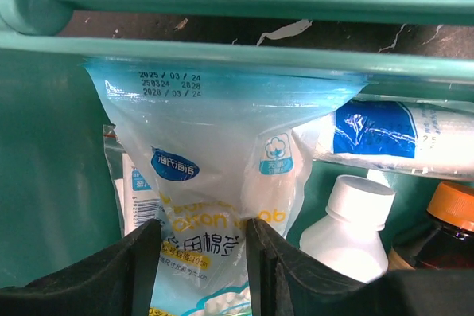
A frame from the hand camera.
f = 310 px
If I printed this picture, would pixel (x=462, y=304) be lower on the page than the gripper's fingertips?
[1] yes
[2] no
1
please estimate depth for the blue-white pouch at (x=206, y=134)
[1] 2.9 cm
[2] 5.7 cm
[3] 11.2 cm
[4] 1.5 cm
3
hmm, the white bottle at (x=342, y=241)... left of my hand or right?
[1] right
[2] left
1
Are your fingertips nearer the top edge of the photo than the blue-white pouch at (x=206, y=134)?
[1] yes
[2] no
2
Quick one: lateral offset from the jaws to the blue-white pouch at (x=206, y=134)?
right: 0.3 cm
